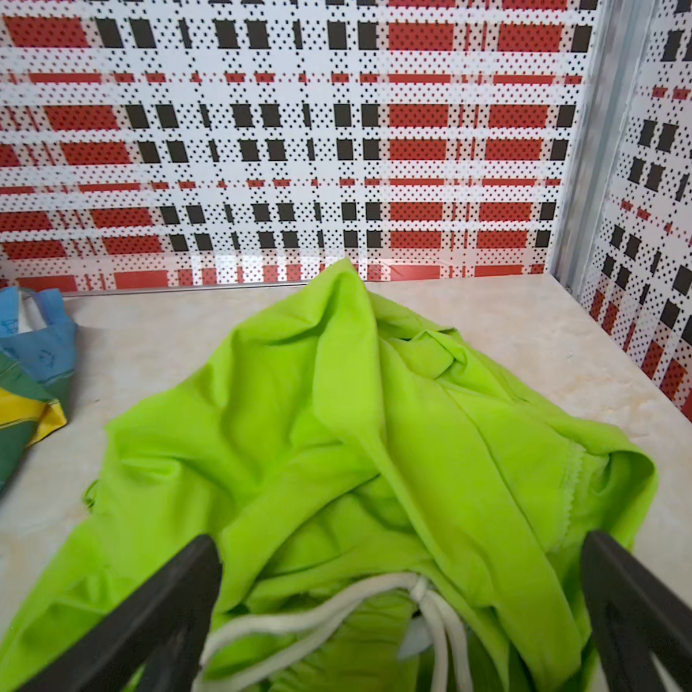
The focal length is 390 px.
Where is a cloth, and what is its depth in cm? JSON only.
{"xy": [349, 448], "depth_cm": 17.3}
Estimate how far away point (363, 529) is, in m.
0.152
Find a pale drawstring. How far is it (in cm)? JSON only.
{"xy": [326, 616], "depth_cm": 13.2}
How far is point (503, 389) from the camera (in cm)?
23.3
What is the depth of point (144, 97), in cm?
40.7
